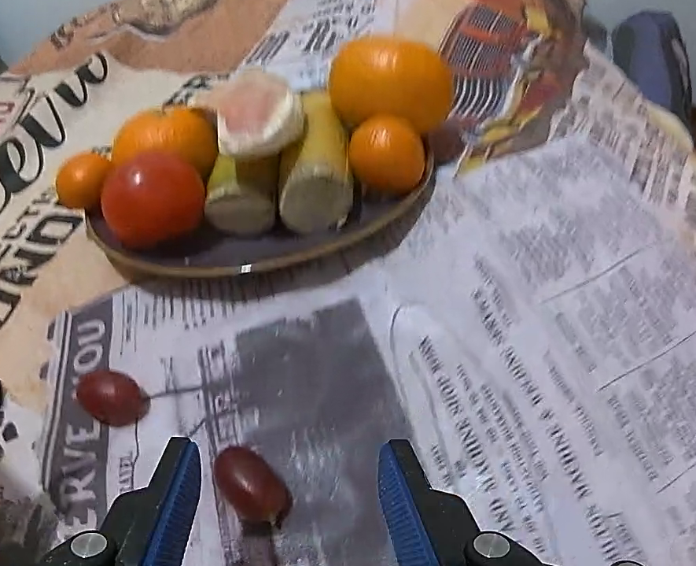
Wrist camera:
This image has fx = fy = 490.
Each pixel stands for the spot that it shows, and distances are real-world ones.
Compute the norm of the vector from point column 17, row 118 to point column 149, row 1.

21.6 cm.

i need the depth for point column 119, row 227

20.0 cm.

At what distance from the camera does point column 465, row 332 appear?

18.7 cm.

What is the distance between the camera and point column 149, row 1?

48.0 cm.

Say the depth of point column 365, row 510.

14.6 cm.

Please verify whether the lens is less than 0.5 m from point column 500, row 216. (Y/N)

Y.

